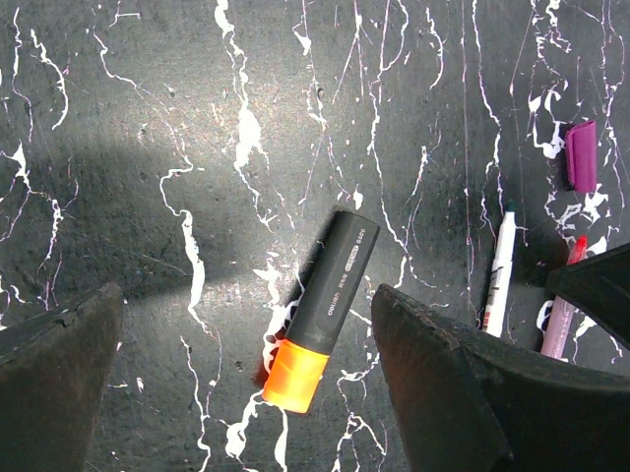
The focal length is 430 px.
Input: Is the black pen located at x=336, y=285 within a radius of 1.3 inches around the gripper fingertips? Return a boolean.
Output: False
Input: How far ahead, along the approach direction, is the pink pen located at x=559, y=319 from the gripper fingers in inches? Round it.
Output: 2 inches.
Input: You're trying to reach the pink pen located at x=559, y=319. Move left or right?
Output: Right.
